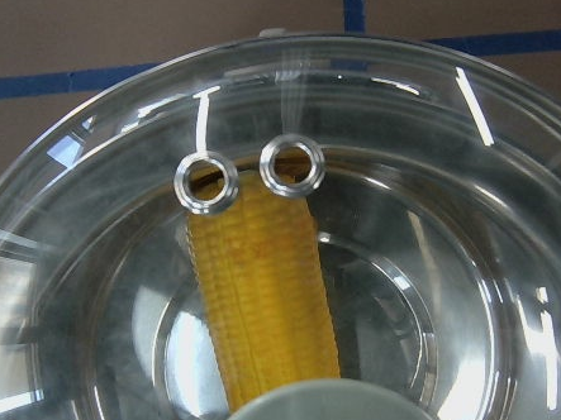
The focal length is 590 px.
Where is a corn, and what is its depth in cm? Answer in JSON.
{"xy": [261, 302], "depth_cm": 21.8}
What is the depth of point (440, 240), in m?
0.252
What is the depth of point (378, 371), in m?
0.284
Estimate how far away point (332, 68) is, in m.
0.175
